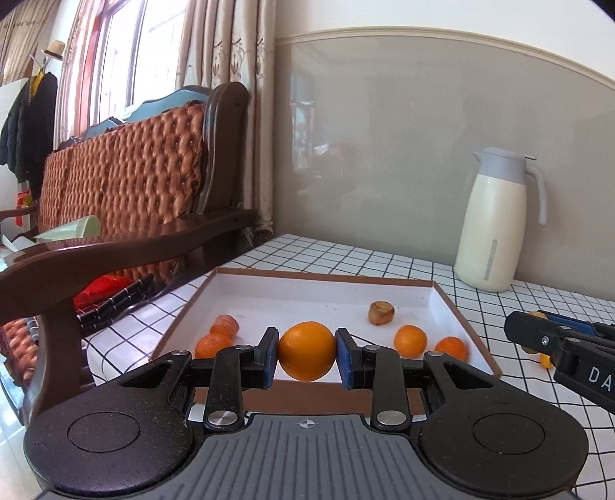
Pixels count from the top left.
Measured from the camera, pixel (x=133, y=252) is 398 mm away.
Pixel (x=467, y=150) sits 520 mm from the camera.
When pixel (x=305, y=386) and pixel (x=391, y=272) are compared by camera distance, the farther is pixel (x=391, y=272).
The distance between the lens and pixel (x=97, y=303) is 539 mm.
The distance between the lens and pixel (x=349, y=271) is 530 mm.
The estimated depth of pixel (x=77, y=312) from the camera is 492 mm.
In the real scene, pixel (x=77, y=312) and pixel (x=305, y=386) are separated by 591 mm, point to point.
